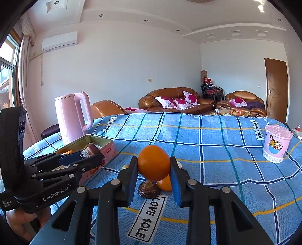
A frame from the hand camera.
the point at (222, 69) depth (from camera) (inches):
126.2
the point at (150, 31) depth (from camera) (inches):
92.4
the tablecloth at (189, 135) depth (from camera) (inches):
14.5
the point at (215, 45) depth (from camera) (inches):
117.1
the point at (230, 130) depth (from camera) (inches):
13.2
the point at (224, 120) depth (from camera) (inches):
14.6
